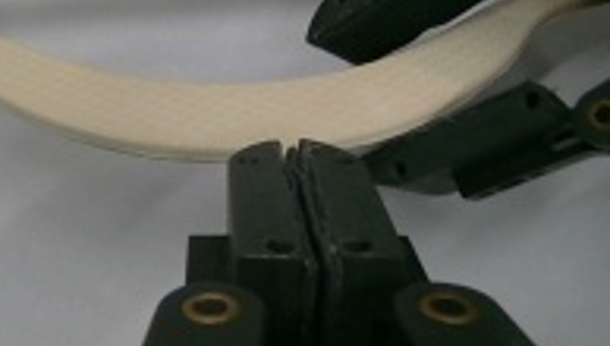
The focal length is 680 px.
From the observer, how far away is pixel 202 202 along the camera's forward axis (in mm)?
152

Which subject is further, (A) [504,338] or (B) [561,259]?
(B) [561,259]

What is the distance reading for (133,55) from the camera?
0.543ft

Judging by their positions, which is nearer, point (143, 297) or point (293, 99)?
point (293, 99)

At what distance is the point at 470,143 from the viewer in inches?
5.07

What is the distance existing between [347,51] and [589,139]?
5.5 cm

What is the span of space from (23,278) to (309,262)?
90 millimetres

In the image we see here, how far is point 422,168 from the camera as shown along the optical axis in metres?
0.119

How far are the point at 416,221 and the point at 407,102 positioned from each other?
42 mm

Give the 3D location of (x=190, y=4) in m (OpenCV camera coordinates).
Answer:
(-0.030, -0.044, 0.174)

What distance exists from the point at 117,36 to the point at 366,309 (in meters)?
0.118

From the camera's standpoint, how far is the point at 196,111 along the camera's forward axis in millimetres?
114

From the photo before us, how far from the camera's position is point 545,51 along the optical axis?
0.181 metres

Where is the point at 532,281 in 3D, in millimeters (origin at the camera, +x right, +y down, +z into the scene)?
(49, 23, 155)

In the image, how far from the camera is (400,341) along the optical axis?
0.225ft

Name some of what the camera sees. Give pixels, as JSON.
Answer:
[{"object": "hanger", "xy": [183, 114]}]

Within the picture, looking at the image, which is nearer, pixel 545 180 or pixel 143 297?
pixel 143 297

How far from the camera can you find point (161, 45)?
0.168m
